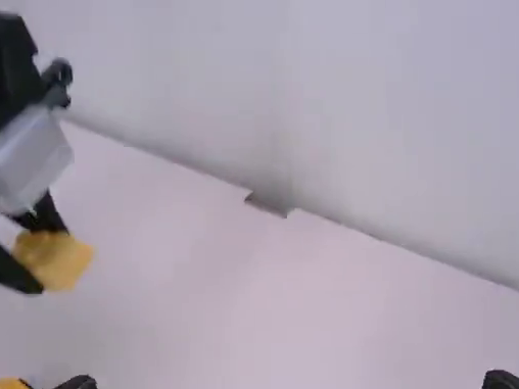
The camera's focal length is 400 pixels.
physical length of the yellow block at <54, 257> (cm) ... 4.7
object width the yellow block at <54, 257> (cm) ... 3.3
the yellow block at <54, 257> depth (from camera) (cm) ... 24.1
